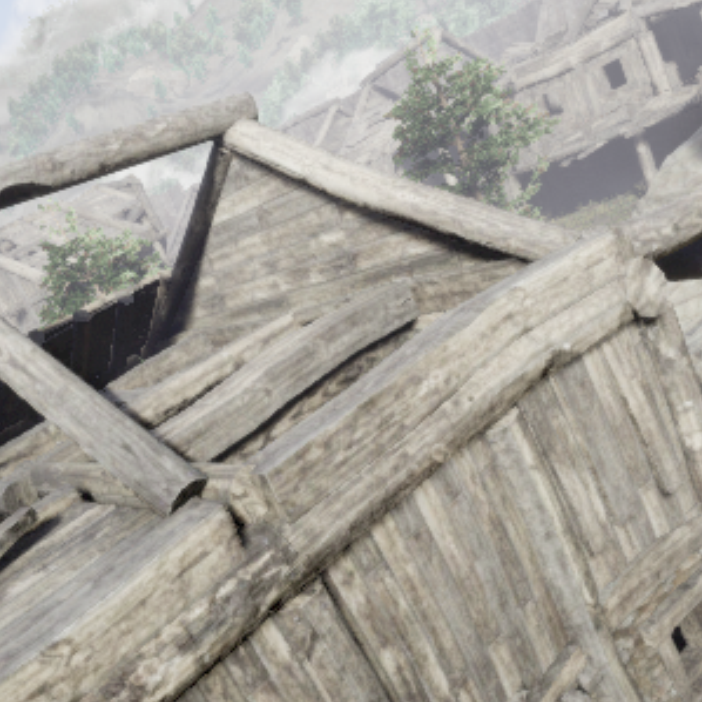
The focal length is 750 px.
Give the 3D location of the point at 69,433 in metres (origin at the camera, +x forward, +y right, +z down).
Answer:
(5.62, -2.21, 0.62)

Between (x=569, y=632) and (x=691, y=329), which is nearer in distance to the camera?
(x=569, y=632)

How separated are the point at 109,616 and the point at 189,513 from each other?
928mm

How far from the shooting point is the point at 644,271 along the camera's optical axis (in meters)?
7.67

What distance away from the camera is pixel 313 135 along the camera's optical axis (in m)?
60.5

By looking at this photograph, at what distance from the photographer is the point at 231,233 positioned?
1126 cm

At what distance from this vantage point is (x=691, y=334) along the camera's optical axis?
14723mm

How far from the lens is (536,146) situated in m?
34.0

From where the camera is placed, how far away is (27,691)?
3.68 m

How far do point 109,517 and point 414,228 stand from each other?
4.92 meters

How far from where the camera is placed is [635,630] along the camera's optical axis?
7415 mm

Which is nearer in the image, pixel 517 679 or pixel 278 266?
pixel 517 679

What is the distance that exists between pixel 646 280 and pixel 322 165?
3.83 m

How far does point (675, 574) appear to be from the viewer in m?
7.88

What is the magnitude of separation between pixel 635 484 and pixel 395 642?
3.24m

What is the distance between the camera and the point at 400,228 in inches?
360

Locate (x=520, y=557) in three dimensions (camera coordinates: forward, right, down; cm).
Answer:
(646, 139, 175)

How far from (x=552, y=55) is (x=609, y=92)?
102 inches

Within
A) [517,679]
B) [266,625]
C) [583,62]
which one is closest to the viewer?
[266,625]

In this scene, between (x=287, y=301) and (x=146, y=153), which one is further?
(x=287, y=301)

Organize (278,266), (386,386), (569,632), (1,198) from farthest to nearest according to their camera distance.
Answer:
(278,266) > (1,198) > (569,632) > (386,386)

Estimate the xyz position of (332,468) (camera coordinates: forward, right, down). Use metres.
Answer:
(5.29, -0.14, 0.83)

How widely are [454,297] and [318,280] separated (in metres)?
2.23
